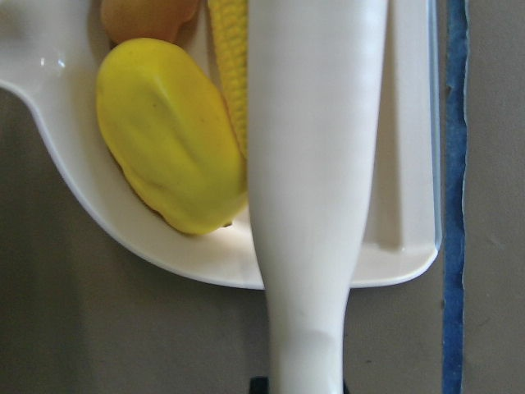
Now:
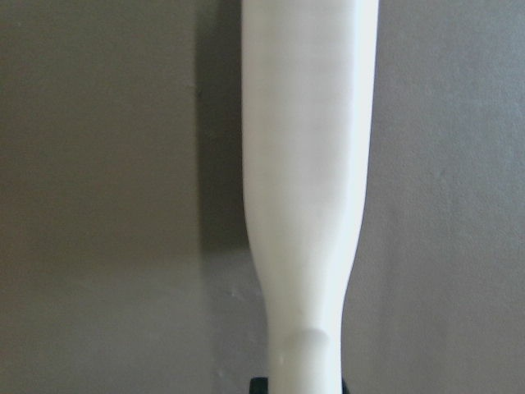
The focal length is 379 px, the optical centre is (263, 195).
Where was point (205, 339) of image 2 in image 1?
out of view
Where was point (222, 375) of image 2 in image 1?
out of view
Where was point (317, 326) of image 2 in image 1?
moved
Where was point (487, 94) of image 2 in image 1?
out of view
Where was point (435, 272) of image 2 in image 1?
out of view
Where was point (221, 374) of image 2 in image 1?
out of view
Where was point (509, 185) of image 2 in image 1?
out of view
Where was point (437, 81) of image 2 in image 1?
out of view
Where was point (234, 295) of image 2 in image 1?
out of view
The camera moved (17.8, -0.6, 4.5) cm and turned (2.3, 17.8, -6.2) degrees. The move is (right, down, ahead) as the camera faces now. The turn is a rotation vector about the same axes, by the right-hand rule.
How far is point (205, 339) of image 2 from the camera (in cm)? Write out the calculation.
Same point in image 1: out of view, so can't triangulate
Estimated depth: about 18.1 cm
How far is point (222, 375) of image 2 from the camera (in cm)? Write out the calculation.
Same point in image 1: out of view, so can't triangulate
Estimated depth: about 18.4 cm
